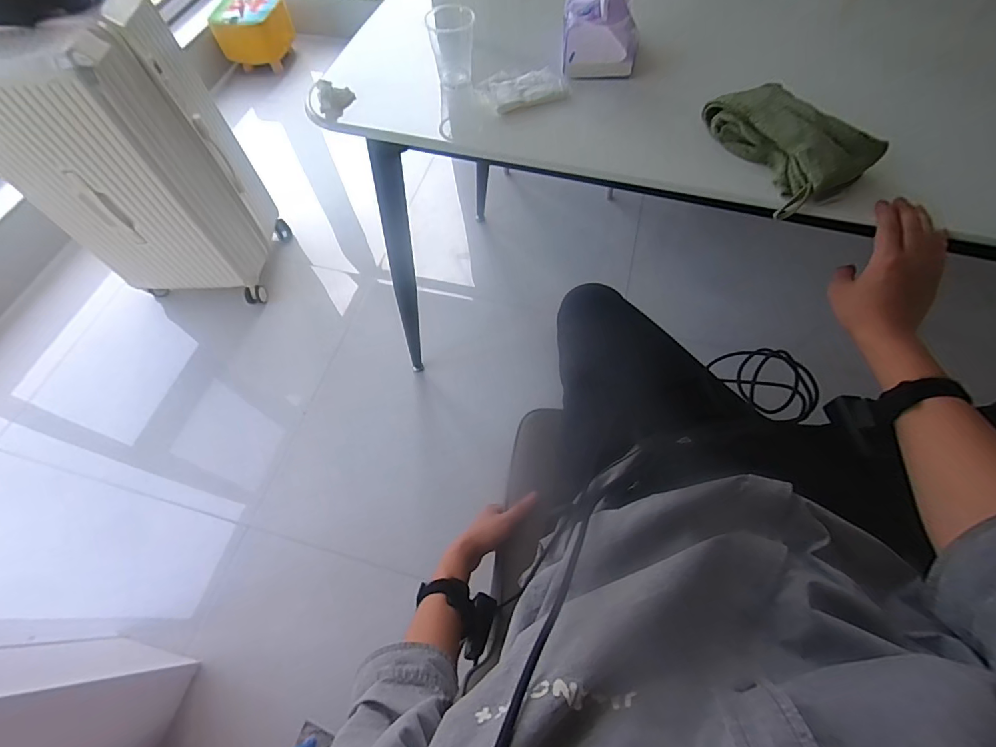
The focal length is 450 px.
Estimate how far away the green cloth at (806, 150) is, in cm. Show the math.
Edges: (756, 87), (839, 194)
True span ≈ 16.5 cm
Span in the image = √((839 - 756)² + (194 - 87)²) = 135 px
Distance = focal length × true span / span in the image = 450 × 16.5 / 135 = 55.0 cm
